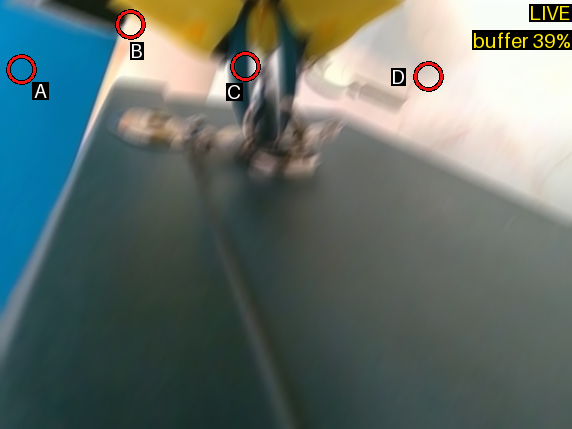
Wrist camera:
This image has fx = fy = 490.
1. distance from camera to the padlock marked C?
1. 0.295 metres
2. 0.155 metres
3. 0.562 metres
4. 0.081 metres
4. 0.081 metres
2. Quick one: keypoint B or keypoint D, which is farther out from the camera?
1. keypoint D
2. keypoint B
2. keypoint B
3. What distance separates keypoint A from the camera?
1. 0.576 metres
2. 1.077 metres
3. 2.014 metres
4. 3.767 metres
1. 0.576 metres
